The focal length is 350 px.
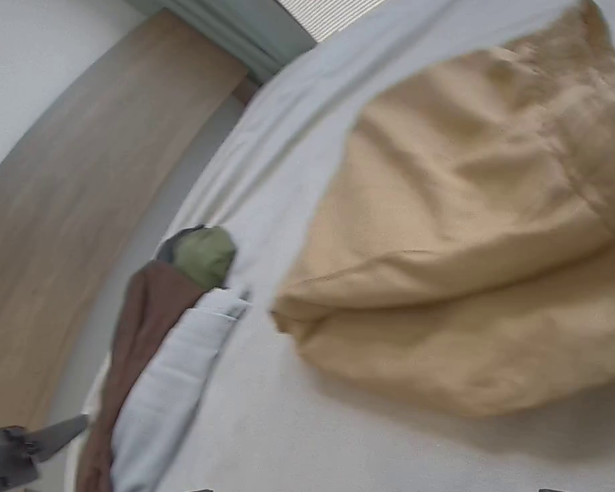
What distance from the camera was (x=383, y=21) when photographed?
0.705 meters

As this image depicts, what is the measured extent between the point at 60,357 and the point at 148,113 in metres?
0.715

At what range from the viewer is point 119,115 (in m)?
0.976

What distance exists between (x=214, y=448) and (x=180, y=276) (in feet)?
0.768

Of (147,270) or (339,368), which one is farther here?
(147,270)

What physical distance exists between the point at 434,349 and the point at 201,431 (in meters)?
0.261

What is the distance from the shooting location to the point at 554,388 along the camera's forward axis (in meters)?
0.092

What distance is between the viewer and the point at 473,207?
0.145 meters

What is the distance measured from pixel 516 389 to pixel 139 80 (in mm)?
1245

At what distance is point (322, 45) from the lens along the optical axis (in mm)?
1027

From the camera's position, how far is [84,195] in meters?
0.871

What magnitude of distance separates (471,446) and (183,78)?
128.3cm

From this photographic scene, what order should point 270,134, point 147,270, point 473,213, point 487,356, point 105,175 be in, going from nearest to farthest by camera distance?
point 487,356, point 473,213, point 147,270, point 270,134, point 105,175

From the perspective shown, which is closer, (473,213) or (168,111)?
(473,213)

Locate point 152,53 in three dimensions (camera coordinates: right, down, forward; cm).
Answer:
(-51.5, -63.6, 107.8)

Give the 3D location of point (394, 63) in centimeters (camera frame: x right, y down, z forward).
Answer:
(10.9, -25.3, 45.2)

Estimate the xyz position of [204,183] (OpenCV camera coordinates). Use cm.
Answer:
(-26.4, -16.3, 90.9)

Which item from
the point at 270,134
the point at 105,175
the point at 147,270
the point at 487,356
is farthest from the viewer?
the point at 105,175

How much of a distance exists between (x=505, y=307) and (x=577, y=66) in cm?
12.8

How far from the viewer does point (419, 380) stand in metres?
0.133

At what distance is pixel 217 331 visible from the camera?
1.146 feet

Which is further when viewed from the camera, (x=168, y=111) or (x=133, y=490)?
(x=168, y=111)

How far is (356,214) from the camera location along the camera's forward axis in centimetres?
21.0
